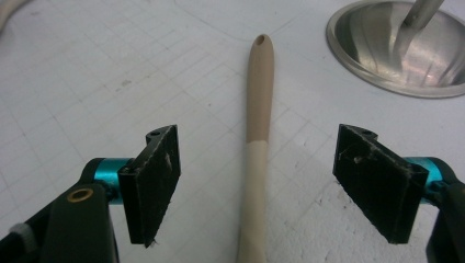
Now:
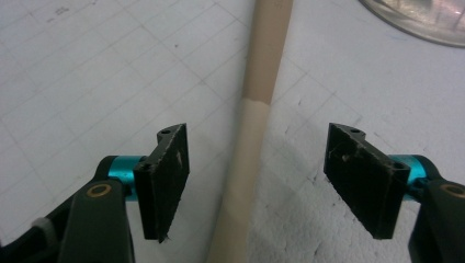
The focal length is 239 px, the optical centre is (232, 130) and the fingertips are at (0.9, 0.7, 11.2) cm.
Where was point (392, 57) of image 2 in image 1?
[374, 108]
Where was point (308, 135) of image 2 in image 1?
[313, 167]
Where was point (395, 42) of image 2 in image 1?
[374, 96]
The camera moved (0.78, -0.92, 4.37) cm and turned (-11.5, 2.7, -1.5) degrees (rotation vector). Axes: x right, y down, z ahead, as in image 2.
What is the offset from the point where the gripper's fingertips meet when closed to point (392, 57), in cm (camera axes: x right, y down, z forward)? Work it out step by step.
Same point in image 1: (374, 108)
Lens distortion: small
Without the rotation = (374, 108) rotated by (11.5, -2.7, 1.5) degrees = (365, 63)
Shift in x = 365 - 392 = -27 px
Pixels from centre = 365 - 232 = 133 px
Depth = (focal length * move right - pixels from centre * move ahead) / shift = (239 * 0.78 - 133 * 4.37) / (-27) = (186.42 - 581.21) / (-27) = -394.79 / (-27) = 14.6 cm
Right of the camera = (x - centre x) * depth / focal length = (392 - 232) * 14.6 / 239 = 9.8 cm
Down from the camera = (y - centre y) * depth / focal length = (57 - 130) * 14.6 / 239 = -4.5 cm
From the fingertips = (right, down, depth) - fingertips = (9.8, -4.5, 14.6) - (0.9, 0.7, 11.2) = (8.9, -5.2, 3.4) cm
Between the fingers? no
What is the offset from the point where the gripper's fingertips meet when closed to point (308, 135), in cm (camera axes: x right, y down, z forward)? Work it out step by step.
Same point in image 1: (313, 167)
Lens distortion: small, but the parallax is too slight for a reliable depth
Depth ~ 12.8 cm
Right of the camera = (x - centre x) * depth / focal length = (308 - 232) * 12.8 / 239 = 4.1 cm
Down from the camera = (y - centre y) * depth / focal length = (135 - 130) * 12.8 / 239 = 0.3 cm
From the fingertips = (right, down, depth) - fingertips = (4.1, 0.3, 12.8) - (0.9, 0.7, 11.2) = (3.2, -0.4, 1.6) cm
Between the fingers? no
